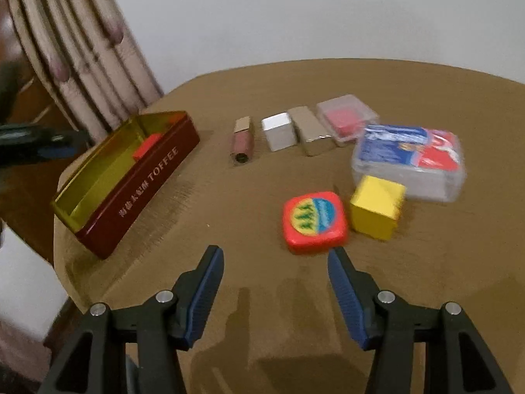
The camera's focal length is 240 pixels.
Question: Compare the lipstick with the yellow cube: which one is closer to the camera?
Answer: the yellow cube

Question: Which has the larger depth value, the red square tin or the gold box at [312, 137]?
Answer: the gold box

Question: Does a 20 mm opening suffice to grasp the silver box at [279, 131] across its width?
Answer: no

Question: Please report the distance between the lens and the silver box at [279, 131].
Answer: 246 mm

